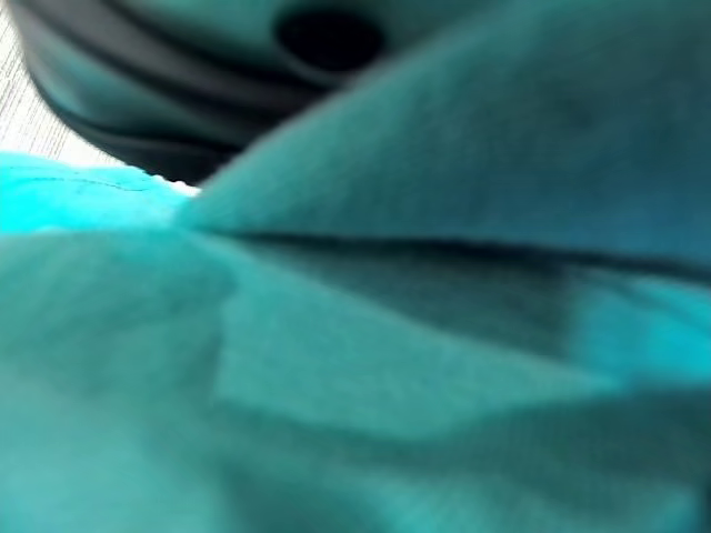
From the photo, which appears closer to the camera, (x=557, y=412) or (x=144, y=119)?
(x=557, y=412)

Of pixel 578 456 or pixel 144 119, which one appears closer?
pixel 578 456

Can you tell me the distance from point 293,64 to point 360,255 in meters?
0.04

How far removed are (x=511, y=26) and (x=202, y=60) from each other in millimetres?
71

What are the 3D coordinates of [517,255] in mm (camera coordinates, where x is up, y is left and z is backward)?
(5, -32, -73)

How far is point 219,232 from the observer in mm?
64

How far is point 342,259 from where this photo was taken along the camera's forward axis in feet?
0.22

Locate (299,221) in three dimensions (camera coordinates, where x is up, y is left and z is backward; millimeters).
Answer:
(12, 15, -69)

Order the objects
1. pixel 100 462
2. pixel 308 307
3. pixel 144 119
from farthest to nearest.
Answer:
1. pixel 144 119
2. pixel 308 307
3. pixel 100 462

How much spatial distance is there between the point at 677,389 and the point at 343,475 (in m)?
0.06

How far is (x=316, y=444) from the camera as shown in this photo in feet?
0.22

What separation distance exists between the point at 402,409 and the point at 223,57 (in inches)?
3.53

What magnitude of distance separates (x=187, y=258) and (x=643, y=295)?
0.293 ft

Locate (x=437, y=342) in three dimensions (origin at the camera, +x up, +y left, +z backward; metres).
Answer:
(-0.014, -0.014, -0.072)

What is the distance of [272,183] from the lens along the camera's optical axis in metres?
0.07

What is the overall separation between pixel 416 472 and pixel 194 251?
0.192ft

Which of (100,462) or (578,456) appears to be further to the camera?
(578,456)

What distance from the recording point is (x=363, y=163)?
6.5 cm

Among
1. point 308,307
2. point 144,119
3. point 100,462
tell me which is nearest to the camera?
point 100,462

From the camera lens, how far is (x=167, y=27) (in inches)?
2.95

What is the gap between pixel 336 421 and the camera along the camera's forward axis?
0.223 feet

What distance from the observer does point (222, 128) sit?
3.98 inches

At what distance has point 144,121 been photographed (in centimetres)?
9.9
